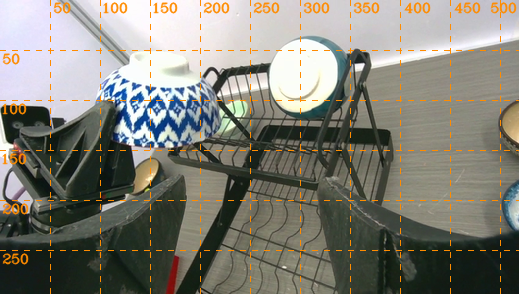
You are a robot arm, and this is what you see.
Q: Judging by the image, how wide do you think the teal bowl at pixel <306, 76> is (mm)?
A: Somewhere near 92 millimetres.
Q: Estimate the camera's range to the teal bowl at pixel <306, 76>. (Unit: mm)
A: That's 317 millimetres.
